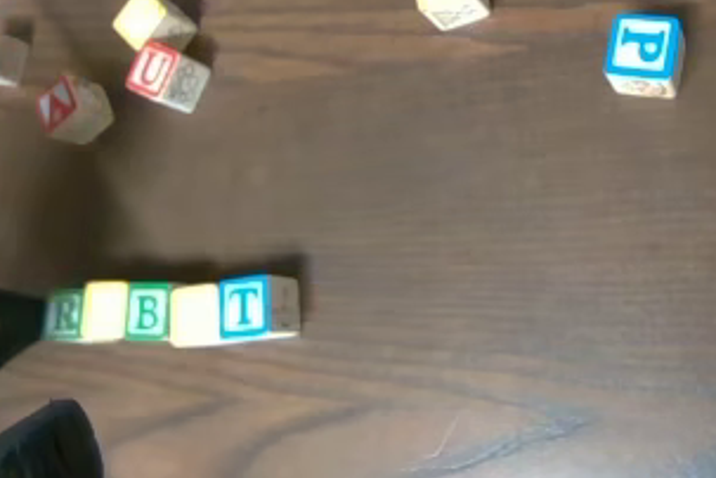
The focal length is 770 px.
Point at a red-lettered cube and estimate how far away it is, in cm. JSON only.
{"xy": [168, 76], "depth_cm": 43.9}
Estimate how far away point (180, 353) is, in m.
0.430
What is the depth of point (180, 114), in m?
0.468
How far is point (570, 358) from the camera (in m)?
0.354
